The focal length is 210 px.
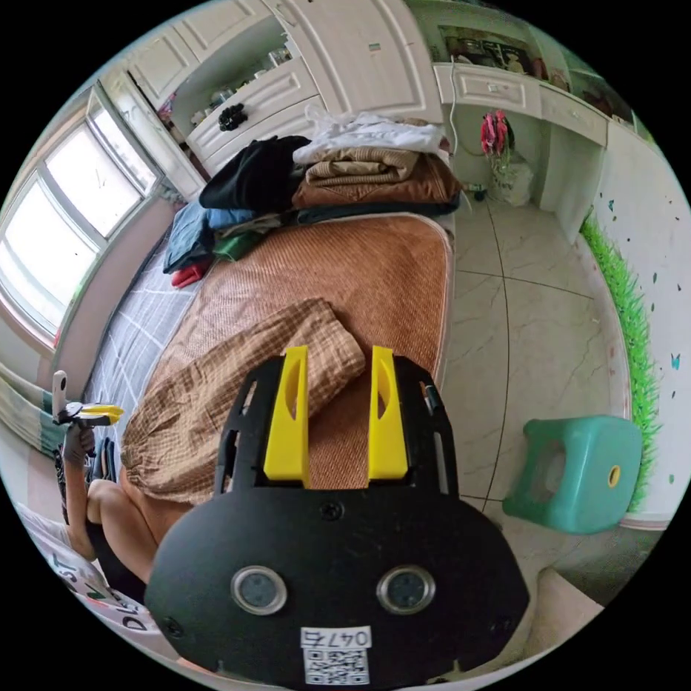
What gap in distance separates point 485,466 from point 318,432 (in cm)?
74.2

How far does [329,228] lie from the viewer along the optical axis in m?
0.508

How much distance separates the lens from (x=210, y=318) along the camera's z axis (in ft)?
1.679

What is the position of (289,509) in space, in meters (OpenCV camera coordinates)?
(-0.015, 0.042, 0.043)

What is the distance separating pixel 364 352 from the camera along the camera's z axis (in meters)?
0.311

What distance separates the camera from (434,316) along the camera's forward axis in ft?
1.038

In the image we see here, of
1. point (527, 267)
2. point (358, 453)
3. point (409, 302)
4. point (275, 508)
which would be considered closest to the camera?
point (275, 508)

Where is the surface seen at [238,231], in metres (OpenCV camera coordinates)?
(-0.355, -0.379, 0.584)

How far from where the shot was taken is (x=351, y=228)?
477mm

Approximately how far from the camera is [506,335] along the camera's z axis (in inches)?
30.95

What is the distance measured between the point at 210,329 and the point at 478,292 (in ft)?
3.743

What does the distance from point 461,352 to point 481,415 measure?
0.930 feet

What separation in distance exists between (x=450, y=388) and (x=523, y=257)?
96.4 cm

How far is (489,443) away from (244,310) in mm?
940

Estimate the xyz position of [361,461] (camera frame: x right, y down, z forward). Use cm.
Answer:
(2.0, 14.6, 24.0)

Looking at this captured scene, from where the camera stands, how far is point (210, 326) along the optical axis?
0.495m

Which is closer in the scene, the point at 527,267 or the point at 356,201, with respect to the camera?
the point at 356,201

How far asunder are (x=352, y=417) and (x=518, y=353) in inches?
34.96

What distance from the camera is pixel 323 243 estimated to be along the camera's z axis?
1.578 feet

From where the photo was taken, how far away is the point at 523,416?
625 millimetres

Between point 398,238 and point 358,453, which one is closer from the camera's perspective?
point 358,453

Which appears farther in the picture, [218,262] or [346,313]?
[218,262]

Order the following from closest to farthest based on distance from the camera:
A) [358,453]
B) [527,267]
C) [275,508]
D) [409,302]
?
[275,508] < [358,453] < [409,302] < [527,267]
